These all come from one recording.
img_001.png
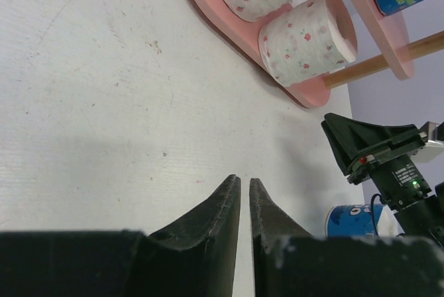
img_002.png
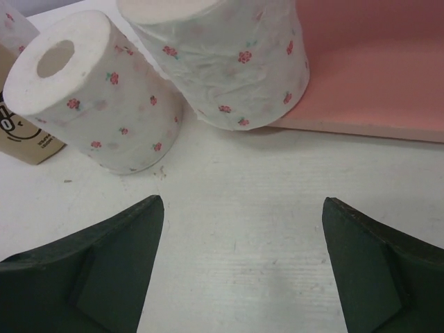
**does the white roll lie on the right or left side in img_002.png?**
Left.

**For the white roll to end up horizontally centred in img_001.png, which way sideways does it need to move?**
Left.

